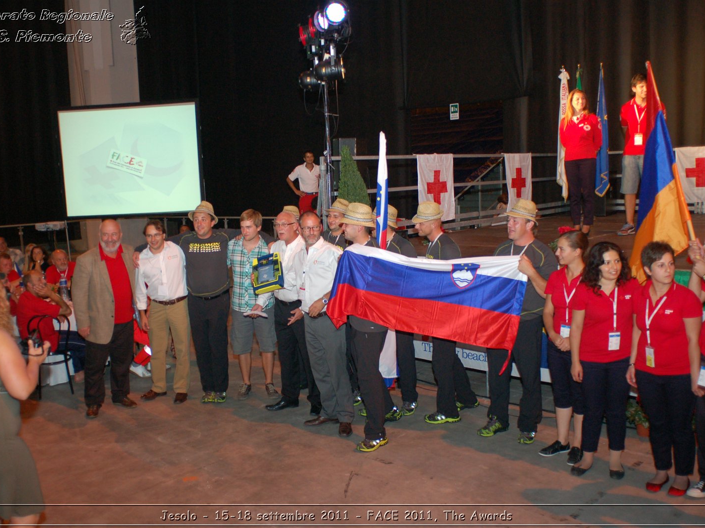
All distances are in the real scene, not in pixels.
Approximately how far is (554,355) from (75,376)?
5.33 m

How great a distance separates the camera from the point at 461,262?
4898mm

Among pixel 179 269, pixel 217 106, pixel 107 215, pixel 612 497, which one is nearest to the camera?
pixel 612 497

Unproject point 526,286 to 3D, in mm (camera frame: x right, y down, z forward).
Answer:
(1297, 165, 4667)

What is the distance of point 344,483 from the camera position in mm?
4227

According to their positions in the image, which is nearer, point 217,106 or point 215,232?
point 215,232

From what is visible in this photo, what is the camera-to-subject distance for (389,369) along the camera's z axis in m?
5.60

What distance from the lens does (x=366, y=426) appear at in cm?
482

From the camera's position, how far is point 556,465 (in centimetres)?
441

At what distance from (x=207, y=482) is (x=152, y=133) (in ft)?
18.9

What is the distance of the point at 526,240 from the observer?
4.81 m

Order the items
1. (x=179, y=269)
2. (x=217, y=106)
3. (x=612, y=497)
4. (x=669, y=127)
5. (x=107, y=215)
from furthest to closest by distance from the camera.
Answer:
1. (x=217, y=106)
2. (x=669, y=127)
3. (x=107, y=215)
4. (x=179, y=269)
5. (x=612, y=497)

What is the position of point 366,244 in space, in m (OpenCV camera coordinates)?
(0.12, -0.16, 5.11)

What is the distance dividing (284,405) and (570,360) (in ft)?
8.63

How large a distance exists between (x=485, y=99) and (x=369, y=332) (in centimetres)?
843

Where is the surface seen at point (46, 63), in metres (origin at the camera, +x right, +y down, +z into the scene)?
(-7.02, -4.60, 14.05)

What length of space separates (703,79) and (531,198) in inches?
137

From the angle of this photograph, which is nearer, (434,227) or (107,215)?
(434,227)

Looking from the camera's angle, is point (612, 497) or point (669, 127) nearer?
point (612, 497)

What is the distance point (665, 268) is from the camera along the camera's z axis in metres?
3.74

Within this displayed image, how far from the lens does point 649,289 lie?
3.89 m

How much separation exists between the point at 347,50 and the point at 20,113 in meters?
7.58

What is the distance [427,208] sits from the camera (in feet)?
17.5
